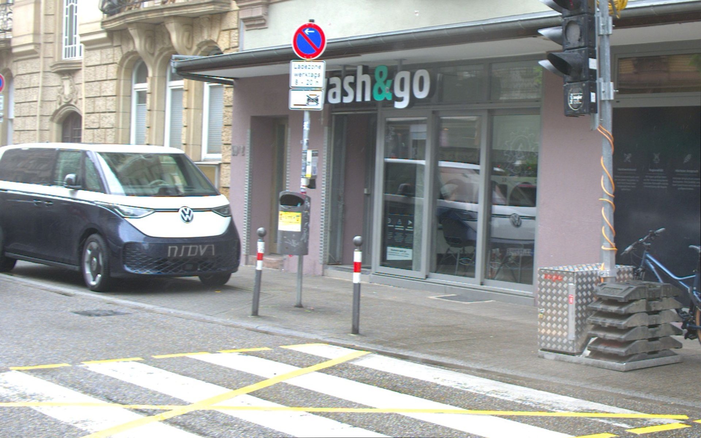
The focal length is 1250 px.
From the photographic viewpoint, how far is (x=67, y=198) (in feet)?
54.8

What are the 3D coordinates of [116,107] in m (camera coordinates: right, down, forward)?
(-4.56, -2.10, 24.61)

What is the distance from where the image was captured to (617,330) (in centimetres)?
1026

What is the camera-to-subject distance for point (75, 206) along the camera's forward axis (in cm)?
1678

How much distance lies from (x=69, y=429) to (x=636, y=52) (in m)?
8.16

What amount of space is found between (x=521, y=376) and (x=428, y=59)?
642 cm

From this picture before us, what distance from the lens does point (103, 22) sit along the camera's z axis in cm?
2466

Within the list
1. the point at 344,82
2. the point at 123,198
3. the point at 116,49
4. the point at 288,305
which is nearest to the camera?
the point at 288,305

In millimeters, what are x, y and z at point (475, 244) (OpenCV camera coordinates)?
(1899, 446, 18706)

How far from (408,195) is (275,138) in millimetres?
2327

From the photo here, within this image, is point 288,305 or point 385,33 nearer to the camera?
point 288,305

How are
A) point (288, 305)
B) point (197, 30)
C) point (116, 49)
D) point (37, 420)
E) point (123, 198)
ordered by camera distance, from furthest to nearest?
point (116, 49) → point (197, 30) → point (123, 198) → point (288, 305) → point (37, 420)

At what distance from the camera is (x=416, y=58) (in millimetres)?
15453

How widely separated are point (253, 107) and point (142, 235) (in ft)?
16.8

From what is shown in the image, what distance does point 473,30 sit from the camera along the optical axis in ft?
45.4

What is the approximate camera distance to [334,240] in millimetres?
18222

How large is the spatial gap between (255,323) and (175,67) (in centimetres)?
1095

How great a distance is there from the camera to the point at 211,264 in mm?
16096

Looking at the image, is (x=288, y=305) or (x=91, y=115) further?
(x=91, y=115)

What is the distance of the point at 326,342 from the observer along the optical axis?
465 inches

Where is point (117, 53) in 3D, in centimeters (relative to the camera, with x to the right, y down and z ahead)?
(-454, -314, 2459)

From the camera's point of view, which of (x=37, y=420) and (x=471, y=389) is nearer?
(x=37, y=420)

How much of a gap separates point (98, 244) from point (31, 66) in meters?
13.3
